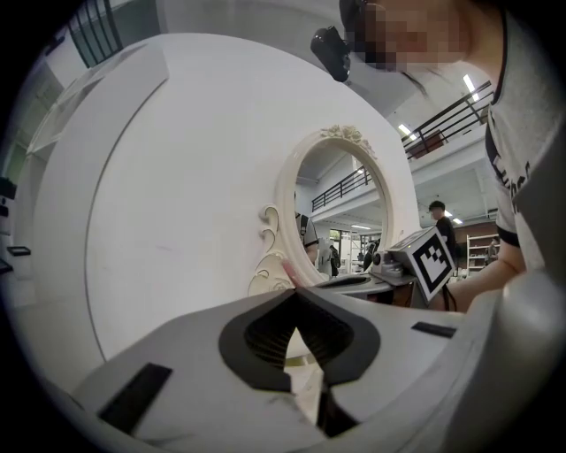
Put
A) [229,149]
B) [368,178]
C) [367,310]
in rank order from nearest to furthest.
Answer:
[367,310], [229,149], [368,178]

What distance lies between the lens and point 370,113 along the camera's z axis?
25.69 inches

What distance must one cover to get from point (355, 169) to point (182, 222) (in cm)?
69.5

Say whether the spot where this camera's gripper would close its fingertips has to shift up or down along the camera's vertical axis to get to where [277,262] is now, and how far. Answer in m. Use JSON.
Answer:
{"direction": "down", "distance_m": 0.046}

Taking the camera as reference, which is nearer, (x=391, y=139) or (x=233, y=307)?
(x=233, y=307)

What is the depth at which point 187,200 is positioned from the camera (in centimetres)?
33.0

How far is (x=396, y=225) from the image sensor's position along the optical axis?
0.50 m

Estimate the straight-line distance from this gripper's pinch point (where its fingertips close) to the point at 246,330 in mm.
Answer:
63

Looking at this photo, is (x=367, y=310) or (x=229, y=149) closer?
(x=367, y=310)

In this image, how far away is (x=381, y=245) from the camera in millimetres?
502

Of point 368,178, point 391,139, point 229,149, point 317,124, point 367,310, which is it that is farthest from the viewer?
point 391,139

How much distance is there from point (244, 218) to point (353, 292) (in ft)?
1.04

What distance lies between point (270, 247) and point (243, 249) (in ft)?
0.24

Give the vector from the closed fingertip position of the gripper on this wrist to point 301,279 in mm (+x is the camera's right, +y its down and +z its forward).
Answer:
(32, 98, 250)

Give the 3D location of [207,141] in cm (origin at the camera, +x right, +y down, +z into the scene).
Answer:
(-26.4, -28.1, 36.2)

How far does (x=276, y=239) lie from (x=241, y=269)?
0.13m

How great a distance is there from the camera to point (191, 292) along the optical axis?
12.09 inches

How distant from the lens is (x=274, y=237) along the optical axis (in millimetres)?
362

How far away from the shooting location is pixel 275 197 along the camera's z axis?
0.38 m

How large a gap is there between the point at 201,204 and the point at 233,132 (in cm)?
27.3

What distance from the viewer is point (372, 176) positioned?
539 mm

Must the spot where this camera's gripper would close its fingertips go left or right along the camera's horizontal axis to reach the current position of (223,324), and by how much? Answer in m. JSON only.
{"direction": "left", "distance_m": 0.040}

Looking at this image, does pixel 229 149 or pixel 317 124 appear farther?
pixel 317 124

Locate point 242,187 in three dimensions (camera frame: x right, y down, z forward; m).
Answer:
(-0.129, -0.113, 0.372)

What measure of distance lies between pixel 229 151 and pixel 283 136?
19.6 centimetres

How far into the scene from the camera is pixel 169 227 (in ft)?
1.02

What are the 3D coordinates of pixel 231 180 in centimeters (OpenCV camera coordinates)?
(-16.4, -13.5, 36.7)
